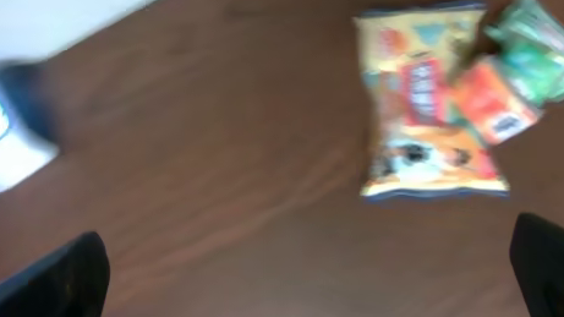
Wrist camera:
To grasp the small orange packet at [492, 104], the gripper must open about 0.051 m.
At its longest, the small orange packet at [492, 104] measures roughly 0.073 m.
